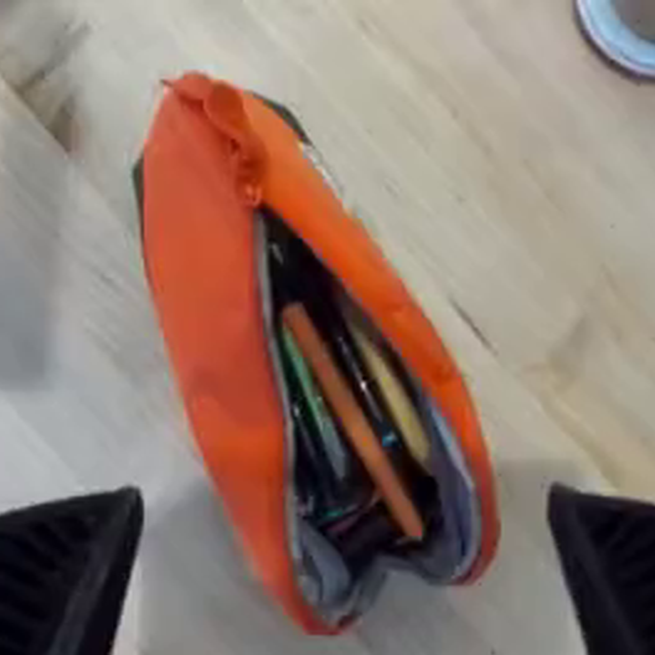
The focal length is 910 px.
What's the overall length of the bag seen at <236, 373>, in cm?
21.3 centimeters.
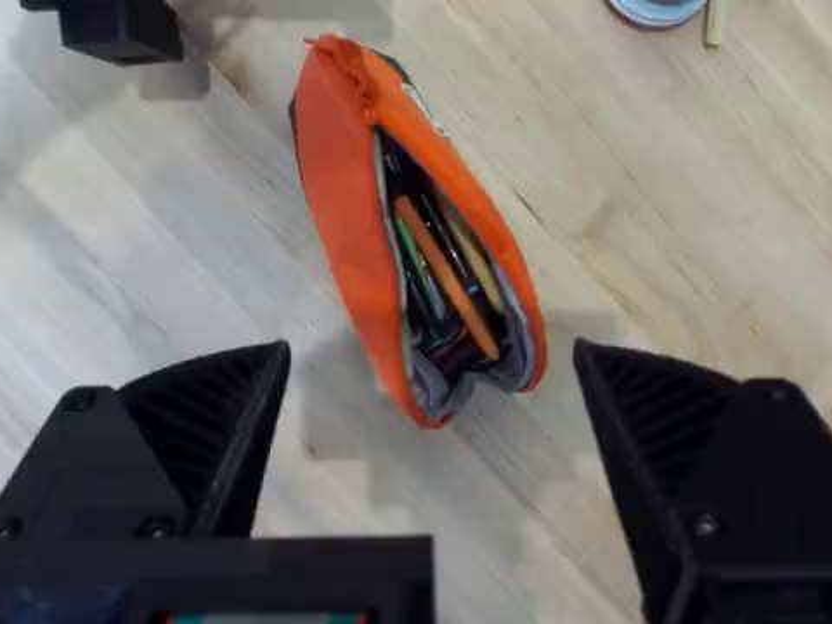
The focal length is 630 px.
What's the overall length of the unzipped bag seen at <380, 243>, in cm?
21.3 centimeters.
